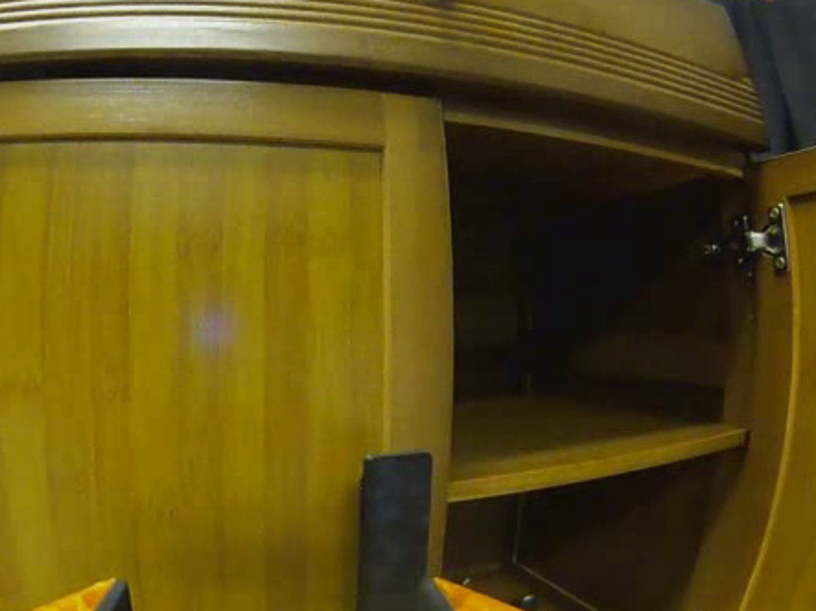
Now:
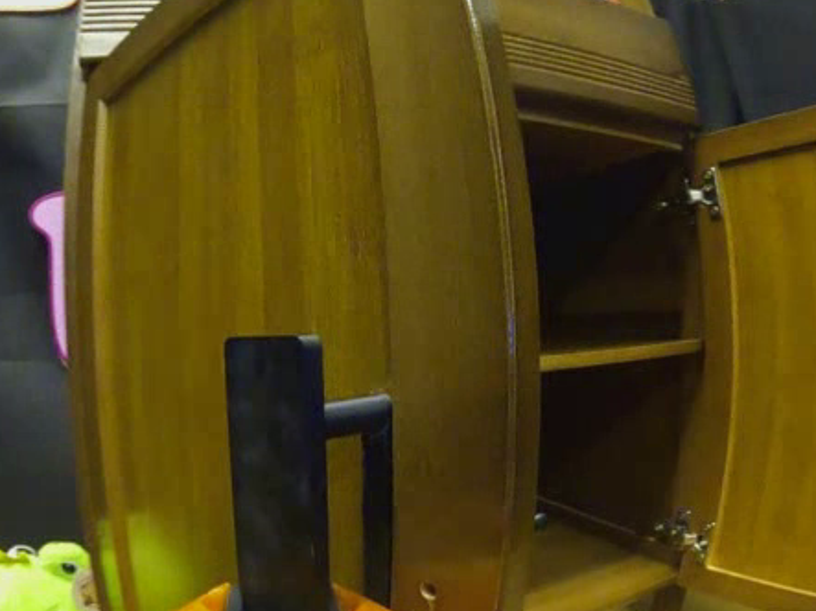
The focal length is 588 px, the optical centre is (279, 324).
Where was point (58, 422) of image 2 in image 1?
hidden
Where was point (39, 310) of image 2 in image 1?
out of view
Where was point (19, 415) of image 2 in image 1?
out of view
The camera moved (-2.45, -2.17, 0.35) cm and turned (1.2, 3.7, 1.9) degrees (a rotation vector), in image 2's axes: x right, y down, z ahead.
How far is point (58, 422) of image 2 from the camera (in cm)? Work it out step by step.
In image 1: hidden, so can't triangulate
Estimated depth ≈ 55.2 cm
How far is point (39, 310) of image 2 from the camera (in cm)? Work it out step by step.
In image 1: out of view, so can't triangulate
Estimated depth ≈ 55.2 cm
